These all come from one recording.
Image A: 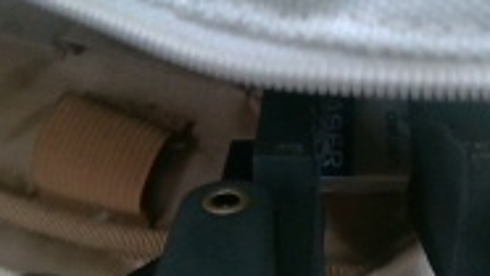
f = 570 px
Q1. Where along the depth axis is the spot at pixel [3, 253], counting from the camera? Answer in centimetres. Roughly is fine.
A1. 13 cm

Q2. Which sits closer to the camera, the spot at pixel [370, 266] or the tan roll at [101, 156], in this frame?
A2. The spot at pixel [370, 266]

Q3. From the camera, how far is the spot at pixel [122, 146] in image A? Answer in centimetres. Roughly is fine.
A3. 11 cm

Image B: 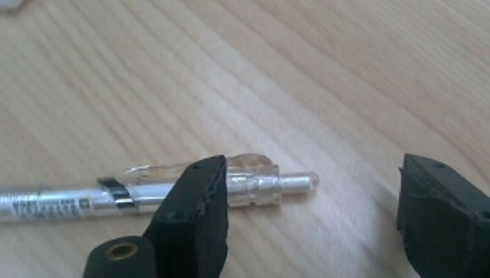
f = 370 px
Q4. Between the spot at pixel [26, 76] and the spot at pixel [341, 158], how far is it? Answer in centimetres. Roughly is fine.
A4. 12 cm

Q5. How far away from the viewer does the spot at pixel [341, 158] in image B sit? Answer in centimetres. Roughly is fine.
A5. 12 cm

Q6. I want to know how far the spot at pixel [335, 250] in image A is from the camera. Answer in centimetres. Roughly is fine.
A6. 9 cm

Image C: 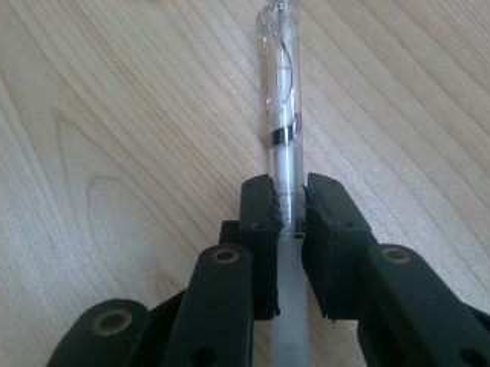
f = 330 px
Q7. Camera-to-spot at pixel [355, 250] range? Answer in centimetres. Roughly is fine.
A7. 7 cm

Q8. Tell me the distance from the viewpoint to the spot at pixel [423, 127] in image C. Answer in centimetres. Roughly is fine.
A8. 11 cm

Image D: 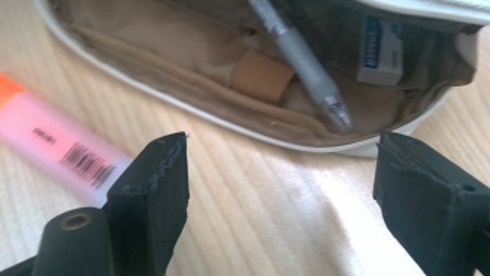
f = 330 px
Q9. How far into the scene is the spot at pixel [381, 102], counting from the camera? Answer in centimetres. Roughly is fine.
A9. 15 cm

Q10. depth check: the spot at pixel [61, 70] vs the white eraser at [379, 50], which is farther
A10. The spot at pixel [61, 70]

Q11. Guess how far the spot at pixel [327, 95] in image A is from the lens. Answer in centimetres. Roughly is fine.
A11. 9 cm

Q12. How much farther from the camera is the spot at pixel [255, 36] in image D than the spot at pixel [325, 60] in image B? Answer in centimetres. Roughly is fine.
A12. 3 cm

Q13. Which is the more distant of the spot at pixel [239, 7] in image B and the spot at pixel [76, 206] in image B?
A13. The spot at pixel [239, 7] in image B

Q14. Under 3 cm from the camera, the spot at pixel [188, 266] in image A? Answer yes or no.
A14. No

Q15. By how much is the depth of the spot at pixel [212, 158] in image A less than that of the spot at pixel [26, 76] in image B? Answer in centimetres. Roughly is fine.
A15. 5 cm

